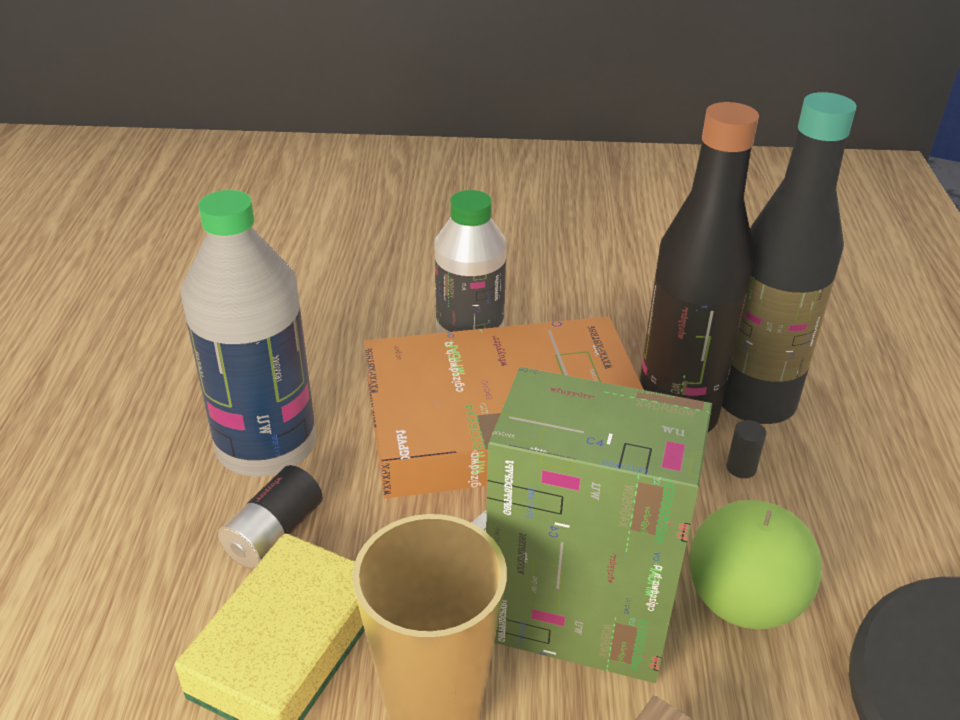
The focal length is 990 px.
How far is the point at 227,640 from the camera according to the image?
0.526m

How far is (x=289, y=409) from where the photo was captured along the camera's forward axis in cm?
64.1

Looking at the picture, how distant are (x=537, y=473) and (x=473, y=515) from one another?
178 millimetres

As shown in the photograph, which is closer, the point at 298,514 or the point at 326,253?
the point at 298,514

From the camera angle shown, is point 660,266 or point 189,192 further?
point 189,192

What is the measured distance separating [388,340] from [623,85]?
442 millimetres

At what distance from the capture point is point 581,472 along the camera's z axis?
462mm

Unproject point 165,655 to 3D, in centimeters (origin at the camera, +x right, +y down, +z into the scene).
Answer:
(-17.6, 16.5, 55.5)

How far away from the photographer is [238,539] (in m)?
0.588

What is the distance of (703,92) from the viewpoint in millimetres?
1010

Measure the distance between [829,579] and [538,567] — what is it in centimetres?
20.5

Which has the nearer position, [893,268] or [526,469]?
[526,469]

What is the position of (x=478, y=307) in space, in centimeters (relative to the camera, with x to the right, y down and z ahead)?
(-0.1, -3.9, 74.5)

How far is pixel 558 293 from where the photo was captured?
0.832m

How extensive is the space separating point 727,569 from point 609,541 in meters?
0.094

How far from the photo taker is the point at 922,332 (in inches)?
31.36

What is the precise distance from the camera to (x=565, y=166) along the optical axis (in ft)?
3.296
